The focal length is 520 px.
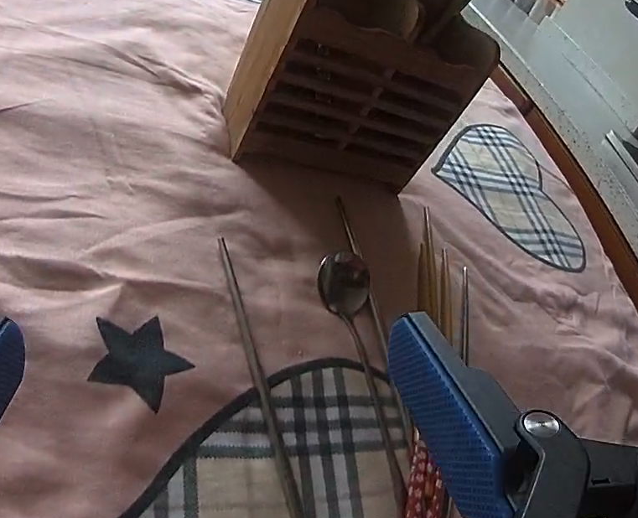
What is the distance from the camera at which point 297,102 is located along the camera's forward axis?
29.9 centimetres

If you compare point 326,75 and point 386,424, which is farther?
point 326,75

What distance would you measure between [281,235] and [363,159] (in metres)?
0.095

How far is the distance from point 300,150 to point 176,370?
17.6 cm

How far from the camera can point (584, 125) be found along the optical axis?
648mm

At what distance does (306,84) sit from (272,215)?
0.264ft

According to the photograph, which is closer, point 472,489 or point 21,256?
point 472,489

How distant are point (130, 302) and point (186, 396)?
1.97 inches

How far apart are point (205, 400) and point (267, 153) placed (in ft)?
0.565

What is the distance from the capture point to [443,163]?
1.513ft

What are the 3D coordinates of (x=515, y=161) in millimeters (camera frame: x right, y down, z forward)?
(217, -97, 530)

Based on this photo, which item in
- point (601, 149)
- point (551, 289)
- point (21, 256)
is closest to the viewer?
point (21, 256)

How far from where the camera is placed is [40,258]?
0.681ft

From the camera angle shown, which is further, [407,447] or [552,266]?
[552,266]

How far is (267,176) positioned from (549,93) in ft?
1.704

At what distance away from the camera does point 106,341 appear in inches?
8.00

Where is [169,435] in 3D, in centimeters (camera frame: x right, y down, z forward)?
(-5.7, 7.4, 19.8)

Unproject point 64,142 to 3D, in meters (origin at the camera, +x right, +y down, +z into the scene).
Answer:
(-0.139, -0.063, 0.256)

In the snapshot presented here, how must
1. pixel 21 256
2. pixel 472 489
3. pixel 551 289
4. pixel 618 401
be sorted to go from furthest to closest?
1. pixel 551 289
2. pixel 618 401
3. pixel 21 256
4. pixel 472 489

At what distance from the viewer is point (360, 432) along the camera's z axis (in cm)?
24.7

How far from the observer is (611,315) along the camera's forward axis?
44.3 cm

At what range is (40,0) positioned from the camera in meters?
0.327

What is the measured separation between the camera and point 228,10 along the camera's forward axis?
454 millimetres
